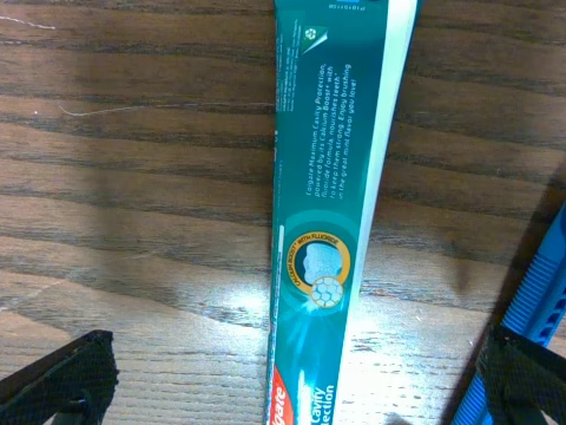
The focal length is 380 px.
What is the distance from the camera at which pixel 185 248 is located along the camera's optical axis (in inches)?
4.31

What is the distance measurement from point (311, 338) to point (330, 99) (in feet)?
0.181

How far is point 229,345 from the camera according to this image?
0.117 meters

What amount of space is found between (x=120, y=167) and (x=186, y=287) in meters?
0.039

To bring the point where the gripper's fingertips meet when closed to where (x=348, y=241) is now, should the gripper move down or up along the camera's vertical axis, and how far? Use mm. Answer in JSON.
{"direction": "up", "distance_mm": 27}

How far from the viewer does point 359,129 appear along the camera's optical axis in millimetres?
82

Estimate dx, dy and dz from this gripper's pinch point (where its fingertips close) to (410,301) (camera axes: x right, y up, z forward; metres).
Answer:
(0.036, 0.008, 0.014)

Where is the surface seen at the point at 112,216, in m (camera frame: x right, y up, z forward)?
(-0.048, -0.001, 0.108)

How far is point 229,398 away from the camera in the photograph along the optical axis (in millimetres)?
122

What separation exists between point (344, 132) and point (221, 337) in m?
0.072

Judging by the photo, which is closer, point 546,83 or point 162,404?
point 546,83

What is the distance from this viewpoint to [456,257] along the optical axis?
0.105m

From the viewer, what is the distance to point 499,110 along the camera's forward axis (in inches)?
3.71

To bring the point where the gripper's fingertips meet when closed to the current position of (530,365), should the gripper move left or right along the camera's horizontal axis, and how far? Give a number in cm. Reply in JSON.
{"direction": "right", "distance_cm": 4.8}

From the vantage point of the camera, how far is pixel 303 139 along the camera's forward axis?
8.4cm

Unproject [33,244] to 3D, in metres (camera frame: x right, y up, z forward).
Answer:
(-0.073, -0.009, 0.112)

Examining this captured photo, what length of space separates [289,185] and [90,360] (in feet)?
0.195

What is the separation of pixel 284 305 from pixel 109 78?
2.86 inches

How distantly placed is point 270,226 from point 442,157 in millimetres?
49

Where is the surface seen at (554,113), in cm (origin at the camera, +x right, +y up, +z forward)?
(6.8, 2.5, 9.4)

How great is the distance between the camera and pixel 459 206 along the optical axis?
0.101m

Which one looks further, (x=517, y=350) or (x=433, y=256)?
(x=433, y=256)

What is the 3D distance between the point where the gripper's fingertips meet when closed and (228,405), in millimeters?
44

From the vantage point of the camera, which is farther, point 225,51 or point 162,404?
point 162,404

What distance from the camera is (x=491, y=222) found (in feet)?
0.334
